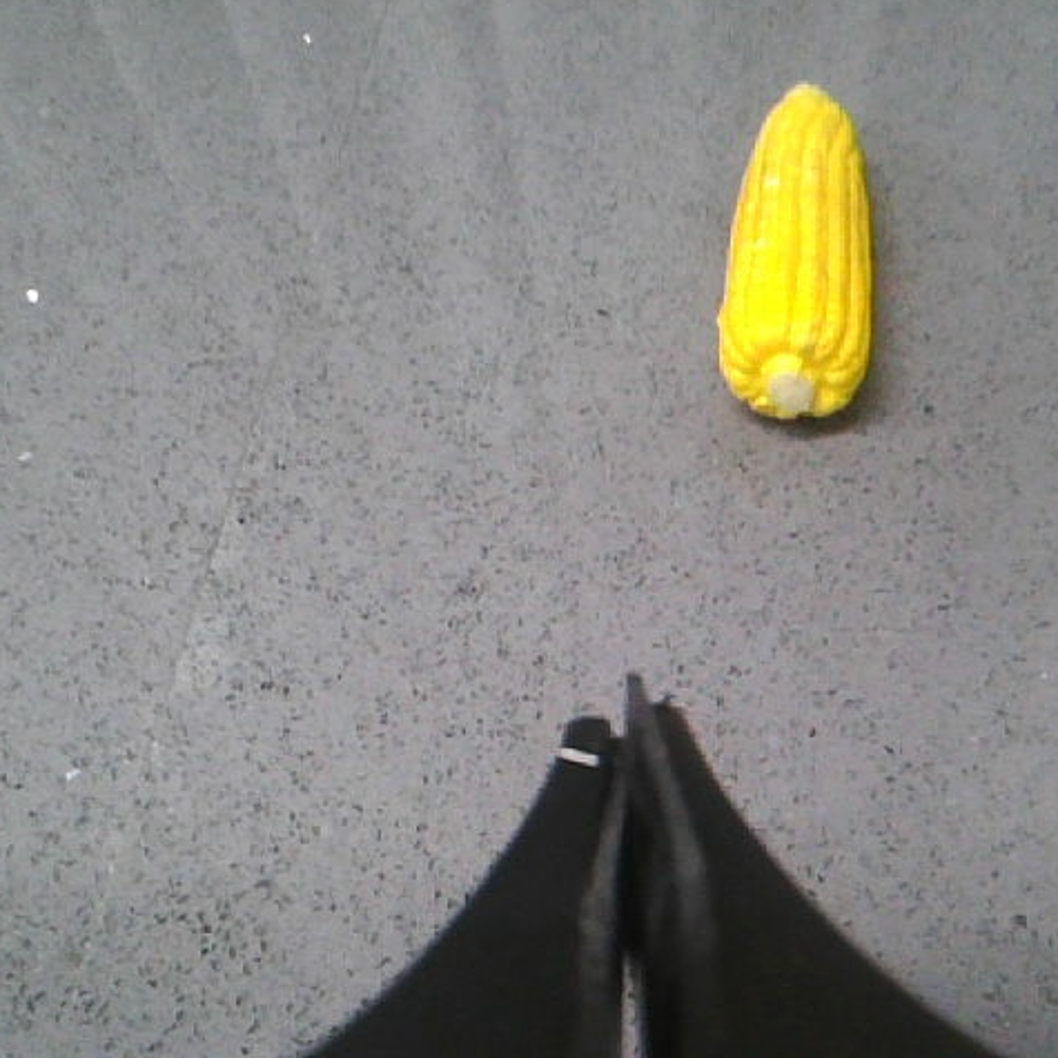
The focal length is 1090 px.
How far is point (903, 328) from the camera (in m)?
0.41
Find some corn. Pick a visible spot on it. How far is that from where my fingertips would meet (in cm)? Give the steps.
Where the fingertips would meet: at (638, 798), depth ≈ 11.7 cm
Corn: at (798, 310), depth ≈ 34.8 cm
Forward = object depth − fingertip depth = 34.8 − 11.7 = 23.1 cm
Right of the fingertips ≈ 5.7 cm
Down from the fingertips ≈ -9.1 cm
Distance = √(forward² + right² + down²) = √(23.1² + 5.7² + (-9.1)²) = 25.5 cm
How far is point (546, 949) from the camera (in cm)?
7.2
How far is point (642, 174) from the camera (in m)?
0.48
